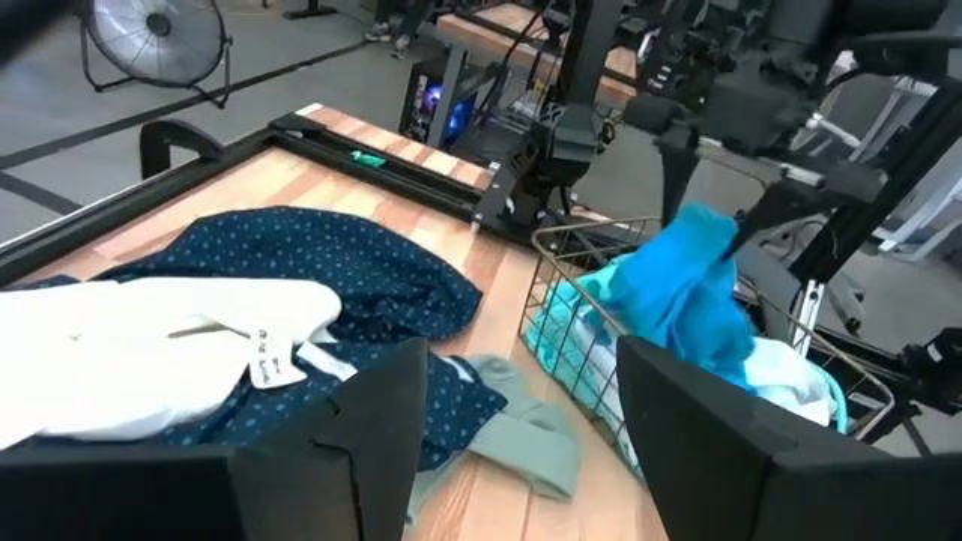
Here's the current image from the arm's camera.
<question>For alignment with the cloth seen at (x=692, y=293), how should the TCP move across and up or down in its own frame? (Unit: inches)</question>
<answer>6.1 inches right, then 3.5 inches down.</answer>
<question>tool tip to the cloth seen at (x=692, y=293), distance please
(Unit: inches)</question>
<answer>Roughly 12.5 inches.</answer>
